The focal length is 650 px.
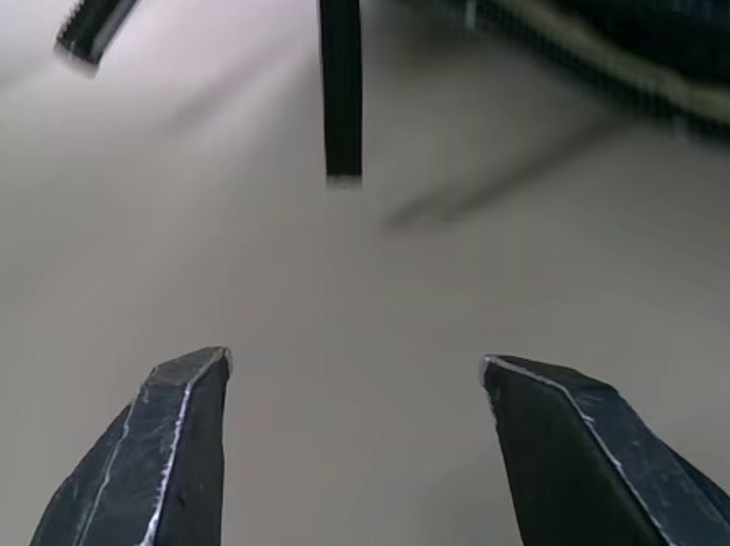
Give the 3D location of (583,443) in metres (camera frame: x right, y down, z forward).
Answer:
(0.023, 0.019, 0.071)

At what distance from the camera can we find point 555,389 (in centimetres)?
7.9

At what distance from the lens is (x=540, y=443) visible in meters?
0.082

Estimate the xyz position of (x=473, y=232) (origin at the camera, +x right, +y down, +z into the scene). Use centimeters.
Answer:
(2.8, -1.1, 17.3)

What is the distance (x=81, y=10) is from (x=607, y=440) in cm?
19.0

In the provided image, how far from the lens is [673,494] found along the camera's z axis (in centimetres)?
6.4

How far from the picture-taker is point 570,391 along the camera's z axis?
7.8 centimetres

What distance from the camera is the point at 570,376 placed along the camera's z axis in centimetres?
8.2

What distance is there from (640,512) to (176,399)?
0.159ft

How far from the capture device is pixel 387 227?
0.180m

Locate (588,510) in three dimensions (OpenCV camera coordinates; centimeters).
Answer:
(2.4, 2.5, 7.0)

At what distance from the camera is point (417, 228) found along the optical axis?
17.7 cm

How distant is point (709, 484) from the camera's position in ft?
0.215

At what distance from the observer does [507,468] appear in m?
0.095
